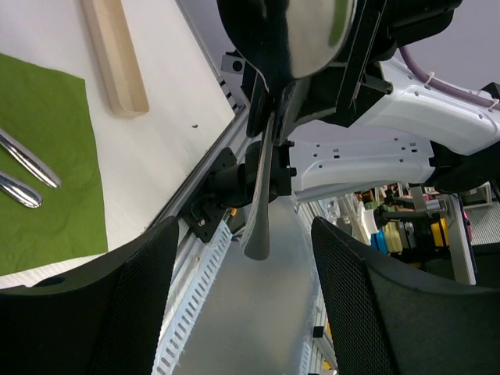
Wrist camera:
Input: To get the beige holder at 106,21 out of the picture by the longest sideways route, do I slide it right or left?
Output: right
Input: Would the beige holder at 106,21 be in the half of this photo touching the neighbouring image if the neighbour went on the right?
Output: no
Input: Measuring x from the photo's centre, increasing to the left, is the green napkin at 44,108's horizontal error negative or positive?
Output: positive
